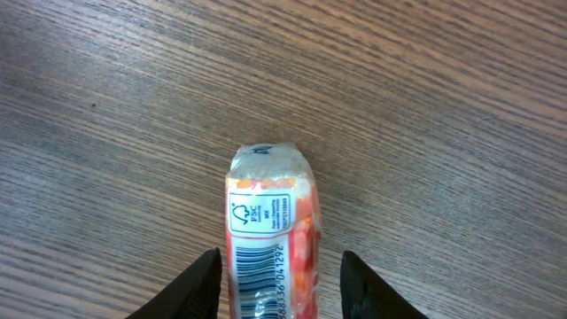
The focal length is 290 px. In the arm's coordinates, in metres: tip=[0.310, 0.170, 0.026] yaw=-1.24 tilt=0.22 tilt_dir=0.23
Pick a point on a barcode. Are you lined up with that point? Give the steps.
Barcode: at (260, 274)
Where the gripper would land: (280, 264)
Gap right in the picture ~ -0.005 m
Gap up in the picture ~ 0.007 m, ignoring height (the point only appears below the landing spot because of the viewpoint)
Picture right, in the arm's axes = (cos(yaw), sin(yaw)) = (cos(-1.24), sin(-1.24)) = (0.325, -0.946)
Picture up, in the arm's axes = (-sin(yaw), cos(yaw)) = (0.946, 0.325)
Move = gap right * picture right + gap up * picture up = -0.005 * (0.325, -0.946) + 0.007 * (0.946, 0.325) = (0.005, 0.007) m
New position = tip + move = (0.310, 0.170) + (0.005, 0.007) = (0.315, 0.177) m
Distance to move = sqrt(0.005**2 + 0.007**2) = 0.009 m
Lined up (within 0.02 m)? 0.009 < 0.02, so yes
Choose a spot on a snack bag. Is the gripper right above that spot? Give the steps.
Snack bag: at (272, 198)
Where the gripper would land: (280, 264)
Gap right in the picture ~ -0.002 m
Gap up in the picture ~ 0.028 m
Picture right, in the arm's axes = (cos(yaw), sin(yaw)) = (cos(-1.24), sin(-1.24)) = (0.325, -0.946)
Picture up, in the arm's axes = (-sin(yaw), cos(yaw)) = (0.946, 0.325)
Move = gap right * picture right + gap up * picture up = -0.002 * (0.325, -0.946) + 0.028 * (0.946, 0.325) = (0.026, 0.011) m
New position = tip + move = (0.310, 0.170) + (0.026, 0.011) = (0.336, 0.181) m
Distance to move = sqrt(0.026**2 + 0.011**2) = 0.028 m
Lined up (within 0.02 m)? 0.028 >= 0.02, so no
